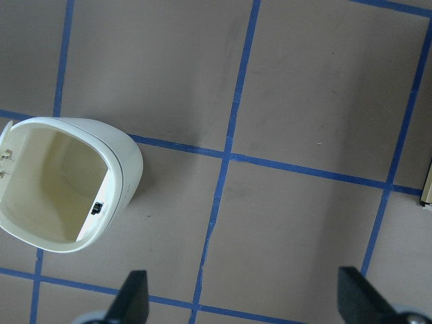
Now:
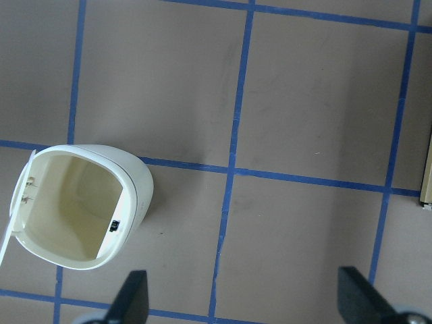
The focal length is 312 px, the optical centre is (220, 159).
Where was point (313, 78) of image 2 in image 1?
[322, 62]
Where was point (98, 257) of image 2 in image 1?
[79, 240]
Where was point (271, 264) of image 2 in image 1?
[261, 255]
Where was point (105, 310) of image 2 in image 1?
[87, 290]
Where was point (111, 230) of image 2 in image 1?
[92, 213]
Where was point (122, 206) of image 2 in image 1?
[106, 188]
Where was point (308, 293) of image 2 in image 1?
[297, 286]
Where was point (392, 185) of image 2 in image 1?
[394, 182]
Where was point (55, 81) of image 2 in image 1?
[42, 45]
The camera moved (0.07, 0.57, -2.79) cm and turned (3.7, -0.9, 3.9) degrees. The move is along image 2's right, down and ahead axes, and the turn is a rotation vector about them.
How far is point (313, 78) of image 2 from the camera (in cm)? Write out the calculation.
Same point in image 1: (322, 62)
Lens distortion: small
Without the rotation = (322, 62) rotated by (-3.7, 0.9, -3.9) degrees = (319, 77)
Parallax in x = 319 - 313 = 6 px, too small to triangulate
Depth by eye: about 45.3 cm
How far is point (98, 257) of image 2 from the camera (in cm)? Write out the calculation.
Same point in image 1: (79, 240)
Lens distortion: small
Without the rotation = (79, 240) rotated by (-3.7, 0.9, -3.9) degrees = (89, 271)
Parallax in y = 271 - 257 = 14 px
Pixels from centre = 271 - 159 = 112 px
Depth = (focal length * move down - pixels from centre * move ahead) / parallax = (312 * 0.57 - 112 * (-2.79)) / 14 = (177.84 - (-312.48)) / 14 = 490.32 / 14 = 35.0 cm
